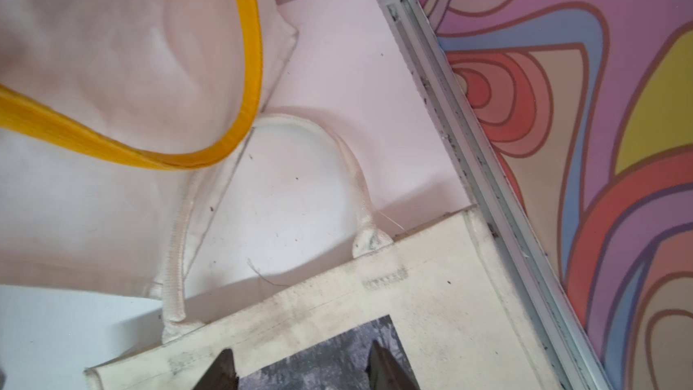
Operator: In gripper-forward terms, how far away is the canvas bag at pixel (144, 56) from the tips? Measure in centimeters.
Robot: 11.6 centimeters or so.
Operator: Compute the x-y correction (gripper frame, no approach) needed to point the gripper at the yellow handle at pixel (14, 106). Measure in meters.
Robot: You'd move 0.109 meters to the left and 0.074 meters up.
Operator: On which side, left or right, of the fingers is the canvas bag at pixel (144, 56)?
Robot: Going by the photo, left.
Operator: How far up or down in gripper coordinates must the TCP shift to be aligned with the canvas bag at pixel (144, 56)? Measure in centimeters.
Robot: The up/down offset of the canvas bag at pixel (144, 56) from the tool axis, in the gripper's frame, is 9.0 centimeters up.
